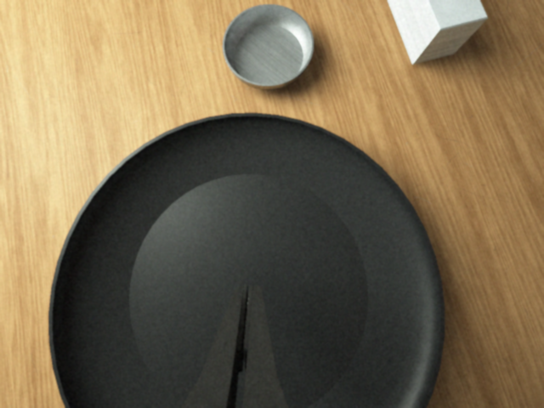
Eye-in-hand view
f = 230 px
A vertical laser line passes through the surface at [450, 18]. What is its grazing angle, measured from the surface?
90 deg
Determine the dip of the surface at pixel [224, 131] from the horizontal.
35 deg
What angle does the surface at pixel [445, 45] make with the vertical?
0 deg
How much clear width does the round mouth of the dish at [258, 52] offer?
67 mm
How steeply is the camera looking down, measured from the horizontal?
82 deg
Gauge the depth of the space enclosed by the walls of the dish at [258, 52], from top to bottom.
12 mm
